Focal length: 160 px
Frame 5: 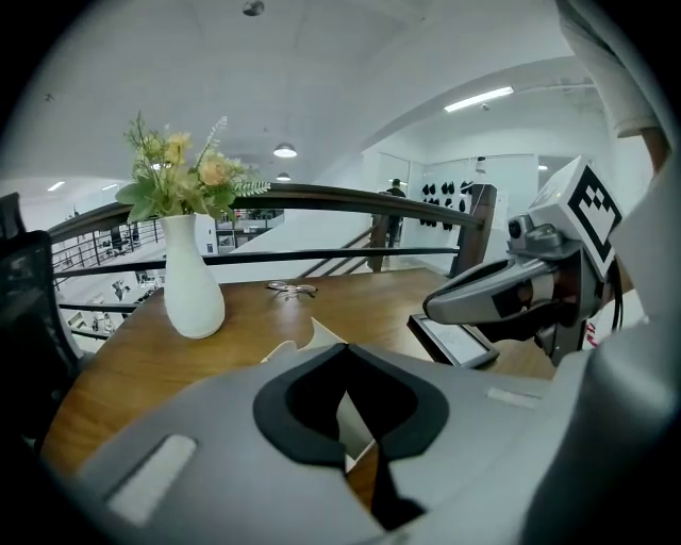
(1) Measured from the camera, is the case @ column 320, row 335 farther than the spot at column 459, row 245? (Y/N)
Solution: N
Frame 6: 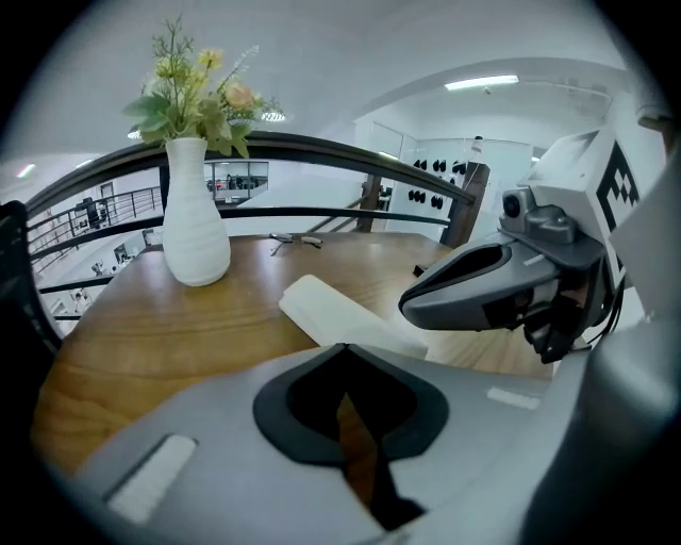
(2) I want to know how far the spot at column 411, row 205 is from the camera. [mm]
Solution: 3495
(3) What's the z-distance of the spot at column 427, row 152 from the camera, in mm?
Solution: 2874
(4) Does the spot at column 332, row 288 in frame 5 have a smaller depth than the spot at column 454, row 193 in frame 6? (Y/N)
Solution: Y
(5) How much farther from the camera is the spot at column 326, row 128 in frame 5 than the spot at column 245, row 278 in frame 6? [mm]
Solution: 2478
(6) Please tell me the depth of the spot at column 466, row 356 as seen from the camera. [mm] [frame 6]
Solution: 150
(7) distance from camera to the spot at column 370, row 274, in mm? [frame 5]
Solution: 560
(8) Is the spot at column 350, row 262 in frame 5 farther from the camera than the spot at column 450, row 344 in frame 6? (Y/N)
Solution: Y
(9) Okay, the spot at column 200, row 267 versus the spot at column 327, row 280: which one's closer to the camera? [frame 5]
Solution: spot at column 200, row 267
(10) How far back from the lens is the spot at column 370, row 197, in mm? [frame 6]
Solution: 2123
